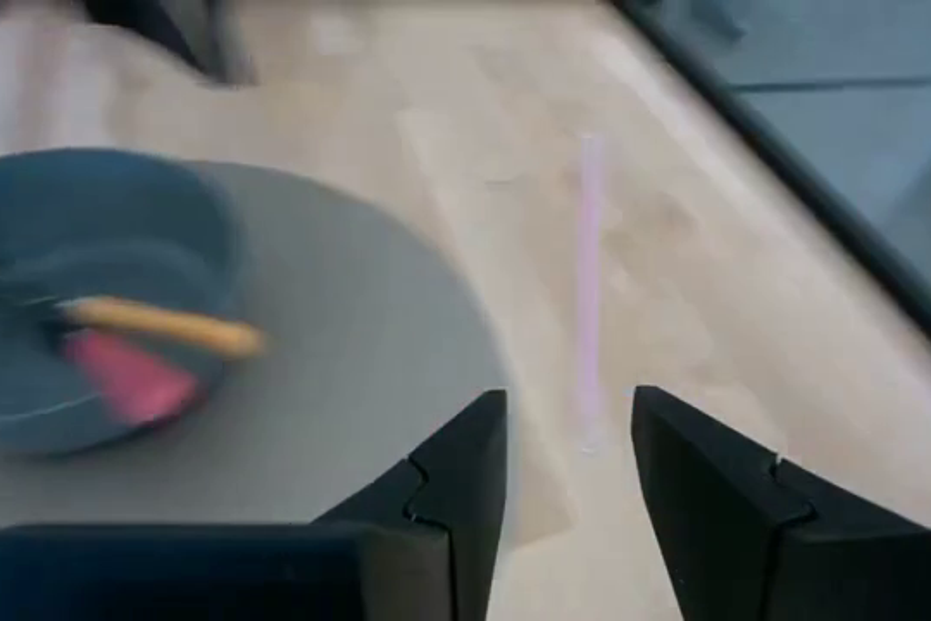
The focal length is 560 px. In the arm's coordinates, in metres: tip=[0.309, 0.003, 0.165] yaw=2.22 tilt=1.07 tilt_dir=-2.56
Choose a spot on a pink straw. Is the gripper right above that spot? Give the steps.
Pink straw: at (590, 144)
Where the gripper would land: (486, 617)
Gap right in the picture ≈ 0.077 m
Gap up in the picture ≈ 0.378 m
Picture right, in the arm's axes = (cos(yaw), sin(yaw)) = (cos(2.22), sin(2.22)) = (-0.605, 0.797)
Picture up, in the arm's axes = (-sin(yaw), cos(yaw)) = (-0.797, -0.605)
Move = gap right × picture right + gap up × picture up = 0.077 × (-0.605, 0.797) + 0.378 × (-0.797, -0.605) = (-0.348, -0.167) m
New position = tip + move = (0.309, 0.003) + (-0.348, -0.167) = (-0.039, -0.164) m
Length of the move = √((-0.348)² + (-0.167)²) = 0.386 m
Lined up (within 0.02 m)? 0.386 ≥ 0.02, so no
